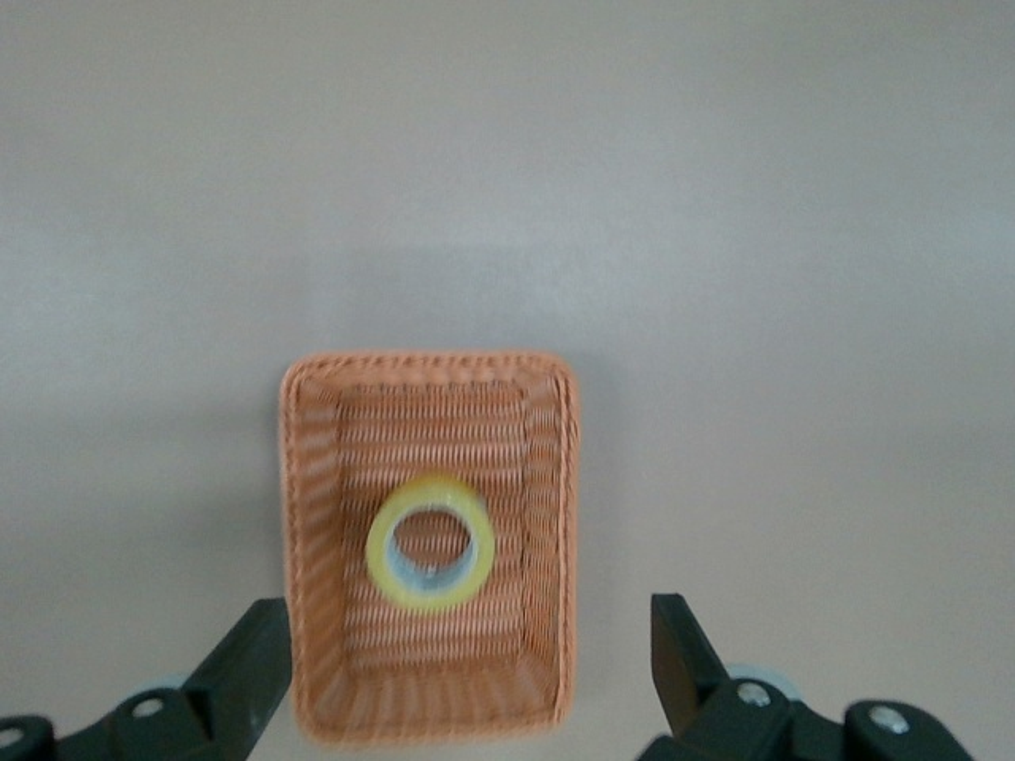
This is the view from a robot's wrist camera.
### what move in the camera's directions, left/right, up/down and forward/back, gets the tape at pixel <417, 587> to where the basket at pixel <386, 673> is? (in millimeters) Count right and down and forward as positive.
[-36, +95, +36]

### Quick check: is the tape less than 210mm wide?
Yes

